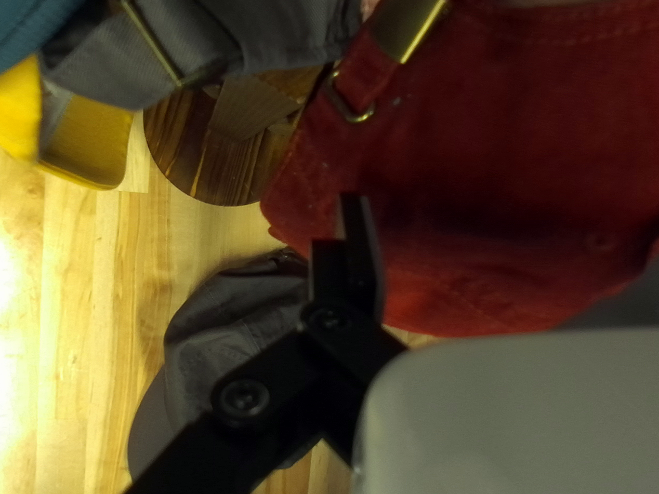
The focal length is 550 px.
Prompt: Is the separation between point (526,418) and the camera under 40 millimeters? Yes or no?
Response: No.

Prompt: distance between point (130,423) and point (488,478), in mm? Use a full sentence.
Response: A straight line from point (130,423) to point (488,478) would be 541 millimeters long.

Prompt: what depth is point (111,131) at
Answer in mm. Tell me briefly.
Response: The distance from the camera to point (111,131) is 346 millimeters.

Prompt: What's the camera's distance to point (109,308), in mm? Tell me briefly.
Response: The camera sees point (109,308) at a depth of 515 millimeters.

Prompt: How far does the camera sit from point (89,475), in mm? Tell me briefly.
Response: By my estimate, point (89,475) is 534 millimeters from the camera.

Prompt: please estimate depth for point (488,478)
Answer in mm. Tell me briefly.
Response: The photo places point (488,478) at a depth of 63 millimeters.

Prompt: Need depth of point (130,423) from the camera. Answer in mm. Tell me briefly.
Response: Along the camera's viewing axis, point (130,423) is 536 millimeters out.

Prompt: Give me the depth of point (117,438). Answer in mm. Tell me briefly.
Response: Point (117,438) appears at a camera distance of 535 millimeters.

